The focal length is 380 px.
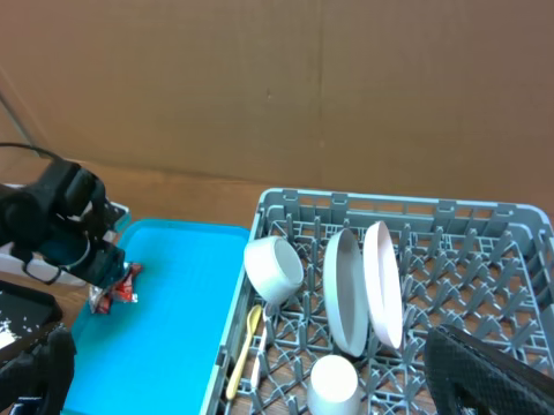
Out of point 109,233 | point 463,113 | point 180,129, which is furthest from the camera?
point 180,129

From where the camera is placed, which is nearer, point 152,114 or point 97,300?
point 97,300

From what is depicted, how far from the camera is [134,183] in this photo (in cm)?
94.8

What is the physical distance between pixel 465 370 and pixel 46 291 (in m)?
0.850

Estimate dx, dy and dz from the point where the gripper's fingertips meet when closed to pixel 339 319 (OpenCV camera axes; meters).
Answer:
(0.087, 0.110, 0.394)

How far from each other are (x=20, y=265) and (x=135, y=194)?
0.996 ft

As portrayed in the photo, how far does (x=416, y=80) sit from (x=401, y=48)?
61mm

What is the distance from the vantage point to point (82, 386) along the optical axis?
60.4cm

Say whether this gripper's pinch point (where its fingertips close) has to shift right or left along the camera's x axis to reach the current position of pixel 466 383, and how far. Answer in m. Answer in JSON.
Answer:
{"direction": "right", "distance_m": 0.047}

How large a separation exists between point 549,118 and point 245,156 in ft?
1.852

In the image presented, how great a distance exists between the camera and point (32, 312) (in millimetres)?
700

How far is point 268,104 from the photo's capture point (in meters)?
0.745

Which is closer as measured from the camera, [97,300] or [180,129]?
[97,300]

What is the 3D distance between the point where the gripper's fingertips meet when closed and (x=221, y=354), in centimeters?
48.4

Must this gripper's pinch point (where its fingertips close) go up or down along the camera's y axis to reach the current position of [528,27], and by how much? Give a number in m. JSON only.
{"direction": "up", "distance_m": 0.285}

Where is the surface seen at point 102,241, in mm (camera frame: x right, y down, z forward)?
(-270, 53, 557)

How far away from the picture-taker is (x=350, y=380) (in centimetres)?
47.1

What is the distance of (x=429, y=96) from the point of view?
65.2cm

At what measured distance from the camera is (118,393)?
59.4cm

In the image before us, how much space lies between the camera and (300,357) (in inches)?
22.73

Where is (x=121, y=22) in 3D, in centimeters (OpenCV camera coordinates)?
(-29.8, -35.6, 69.1)

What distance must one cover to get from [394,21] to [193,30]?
1.126 feet

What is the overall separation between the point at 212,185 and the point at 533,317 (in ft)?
2.228

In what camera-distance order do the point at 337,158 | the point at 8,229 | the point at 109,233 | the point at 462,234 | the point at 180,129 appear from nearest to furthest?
the point at 8,229 → the point at 109,233 → the point at 462,234 → the point at 337,158 → the point at 180,129

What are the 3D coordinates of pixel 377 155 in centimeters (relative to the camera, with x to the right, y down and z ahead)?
(20.1, -10.6, 77.2)

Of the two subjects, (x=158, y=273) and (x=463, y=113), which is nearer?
(x=463, y=113)

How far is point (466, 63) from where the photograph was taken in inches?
23.57
